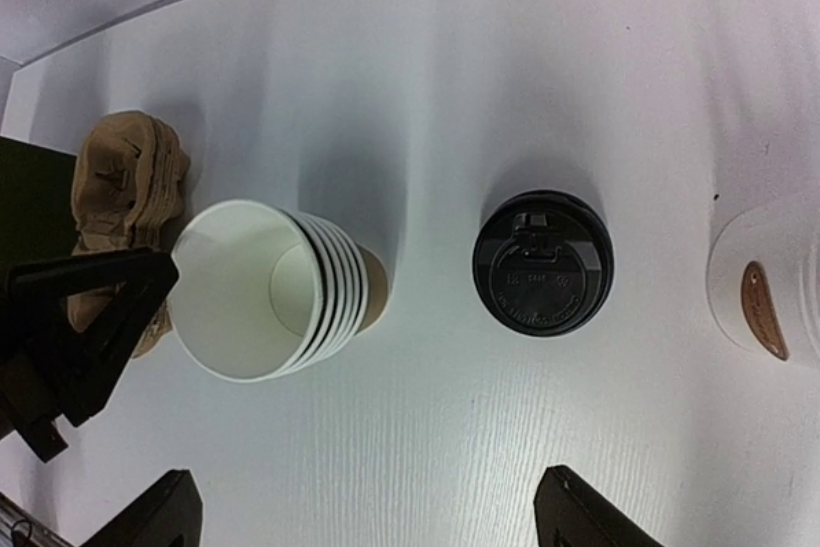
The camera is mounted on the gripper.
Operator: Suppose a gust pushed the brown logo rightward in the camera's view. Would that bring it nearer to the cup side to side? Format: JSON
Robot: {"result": "no"}
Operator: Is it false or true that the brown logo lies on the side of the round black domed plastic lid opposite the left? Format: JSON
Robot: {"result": "true"}
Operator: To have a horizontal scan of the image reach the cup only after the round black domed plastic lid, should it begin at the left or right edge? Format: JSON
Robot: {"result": "right"}
